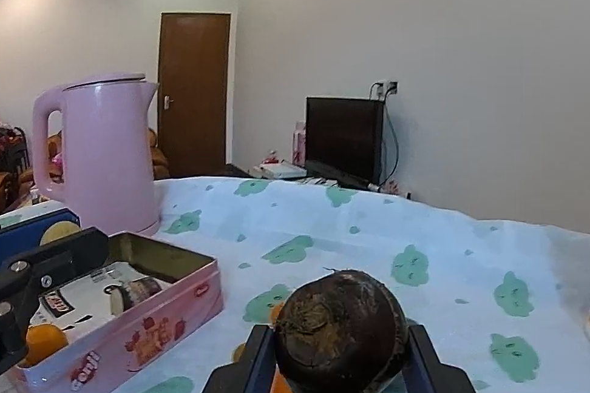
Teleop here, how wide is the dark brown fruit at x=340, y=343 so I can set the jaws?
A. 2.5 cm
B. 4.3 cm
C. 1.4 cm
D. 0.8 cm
B. 4.3 cm
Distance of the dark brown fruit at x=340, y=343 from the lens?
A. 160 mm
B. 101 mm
B. 101 mm
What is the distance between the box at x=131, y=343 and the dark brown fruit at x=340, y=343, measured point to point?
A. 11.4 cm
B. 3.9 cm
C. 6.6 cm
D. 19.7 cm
D. 19.7 cm
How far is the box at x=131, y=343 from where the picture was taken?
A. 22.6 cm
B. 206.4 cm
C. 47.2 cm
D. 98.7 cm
A. 22.6 cm
